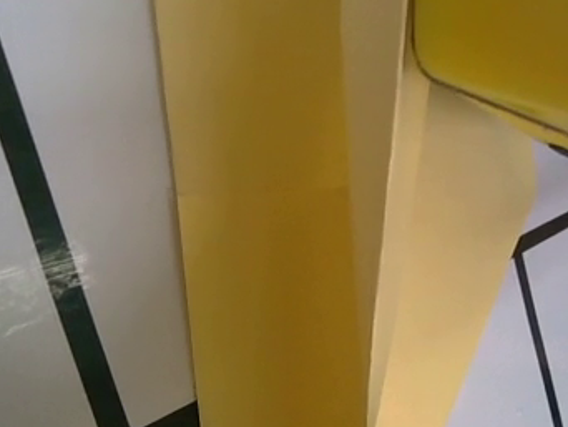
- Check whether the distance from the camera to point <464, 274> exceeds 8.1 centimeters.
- Yes
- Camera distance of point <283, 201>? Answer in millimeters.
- 107 millimeters
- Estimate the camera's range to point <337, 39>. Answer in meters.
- 0.117 meters
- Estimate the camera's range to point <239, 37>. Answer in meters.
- 0.107 meters
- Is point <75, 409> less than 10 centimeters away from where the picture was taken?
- Yes
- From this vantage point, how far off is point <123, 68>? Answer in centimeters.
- 9.6 centimeters
